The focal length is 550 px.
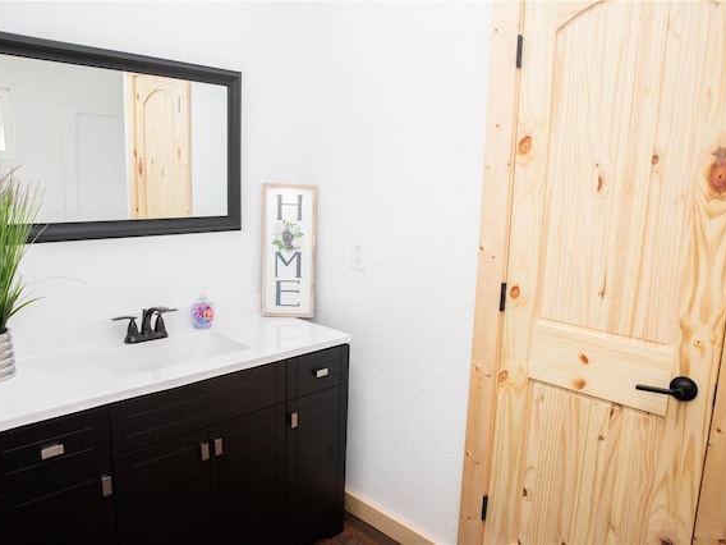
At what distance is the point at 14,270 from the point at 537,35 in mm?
1690

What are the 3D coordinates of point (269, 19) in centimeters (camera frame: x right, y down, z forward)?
(-40, -107, 233)

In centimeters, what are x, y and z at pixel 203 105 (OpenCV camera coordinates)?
(-62, -65, 215)

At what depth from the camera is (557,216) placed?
5.62 feet

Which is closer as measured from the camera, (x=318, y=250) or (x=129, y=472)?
(x=129, y=472)

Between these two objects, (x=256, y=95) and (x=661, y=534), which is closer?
(x=661, y=534)

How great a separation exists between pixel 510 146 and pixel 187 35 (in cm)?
128

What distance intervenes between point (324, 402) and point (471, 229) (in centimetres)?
87

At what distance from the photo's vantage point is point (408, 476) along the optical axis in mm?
2244

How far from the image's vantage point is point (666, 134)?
4.88ft

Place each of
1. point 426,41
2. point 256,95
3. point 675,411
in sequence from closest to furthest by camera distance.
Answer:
point 675,411
point 426,41
point 256,95

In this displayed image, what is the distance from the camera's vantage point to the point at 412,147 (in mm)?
2078

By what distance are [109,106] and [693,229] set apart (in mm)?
1857

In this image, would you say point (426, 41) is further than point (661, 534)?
Yes

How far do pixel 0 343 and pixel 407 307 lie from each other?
1355 millimetres

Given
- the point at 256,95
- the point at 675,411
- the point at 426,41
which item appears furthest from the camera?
the point at 256,95

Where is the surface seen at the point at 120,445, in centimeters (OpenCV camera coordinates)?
(-70, 50, 158)

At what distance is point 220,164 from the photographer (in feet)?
7.32

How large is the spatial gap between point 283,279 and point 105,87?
101 centimetres

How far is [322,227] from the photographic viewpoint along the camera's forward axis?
2.45 metres

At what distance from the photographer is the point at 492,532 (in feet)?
6.51

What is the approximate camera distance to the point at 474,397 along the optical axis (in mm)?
1967

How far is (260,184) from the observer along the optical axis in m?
2.41
